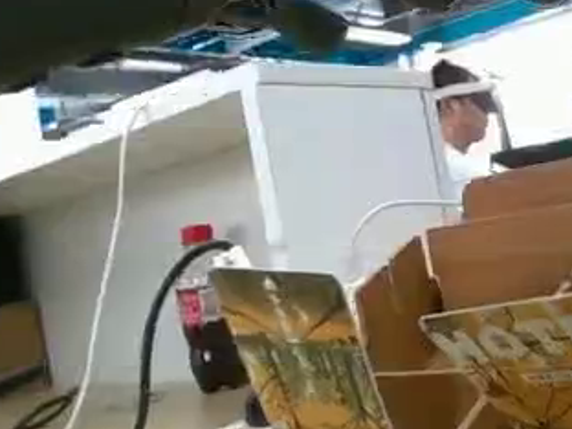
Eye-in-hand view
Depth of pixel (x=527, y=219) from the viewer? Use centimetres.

31.8 centimetres.

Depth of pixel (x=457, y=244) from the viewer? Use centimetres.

34.0 centimetres.

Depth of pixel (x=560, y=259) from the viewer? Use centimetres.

31.0 centimetres.

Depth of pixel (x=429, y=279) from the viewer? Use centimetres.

34.7 centimetres.

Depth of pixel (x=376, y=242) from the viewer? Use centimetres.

59.7 centimetres.

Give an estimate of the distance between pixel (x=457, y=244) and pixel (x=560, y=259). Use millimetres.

47 millimetres.

